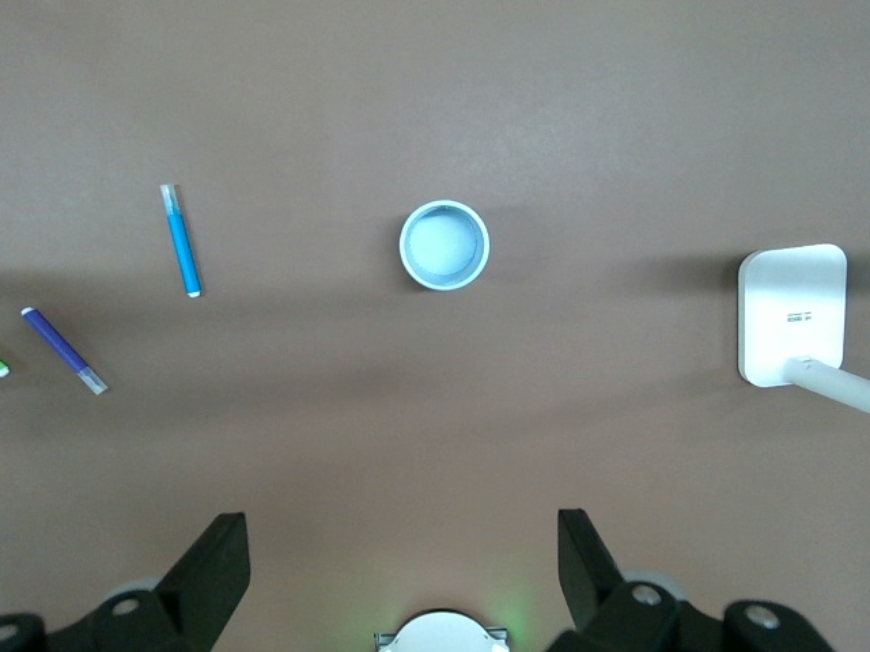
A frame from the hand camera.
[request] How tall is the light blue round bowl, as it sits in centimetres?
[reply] 6.4 centimetres.
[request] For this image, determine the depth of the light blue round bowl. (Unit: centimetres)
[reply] 61.5 centimetres.
